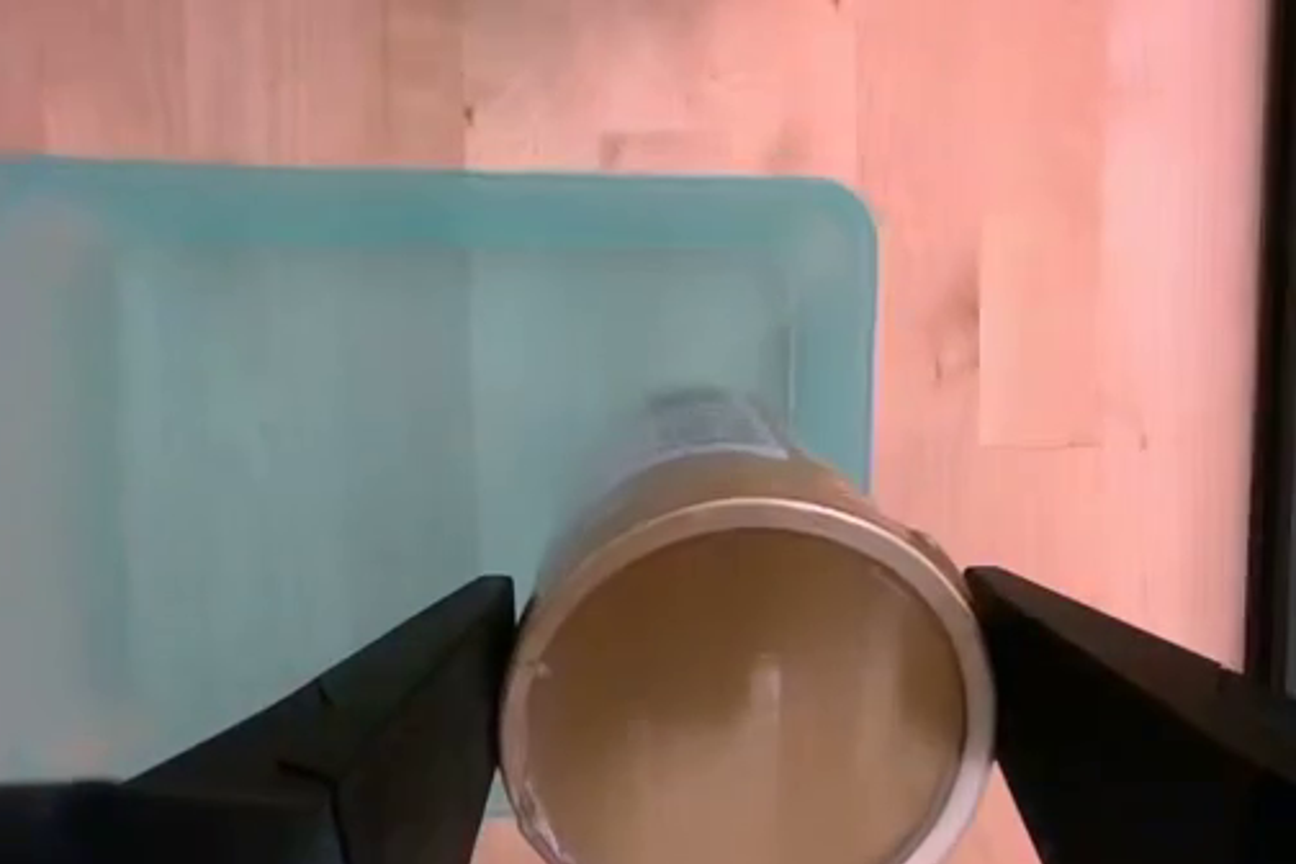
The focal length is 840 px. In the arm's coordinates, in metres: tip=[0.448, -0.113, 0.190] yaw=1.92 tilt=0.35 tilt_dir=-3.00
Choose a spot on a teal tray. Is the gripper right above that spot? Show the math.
Teal tray: pixel (302, 369)
Where the gripper would land: (734, 608)
Error right in the picture: about -0.119 m
Error up in the picture: about 0.050 m
Picture right, in the arm's axes = (cos(yaw), sin(yaw)) = (cos(1.92), sin(1.92)) = (-0.342, 0.940)
Picture up, in the arm's axes = (-sin(yaw), cos(yaw)) = (-0.940, -0.342)
Move = error right * picture right + error up * picture up = -0.119 * (-0.342, 0.940) + 0.050 * (-0.940, -0.342) = (-0.006, -0.129) m
New position = tip + move = (0.448, -0.113) + (-0.006, -0.129) = (0.442, -0.242) m
Distance to move = sqrt((-0.006)^2 + (-0.129)^2) = 0.129 m
Lined up (within 0.02 m)? 0.129 >= 0.02, so no
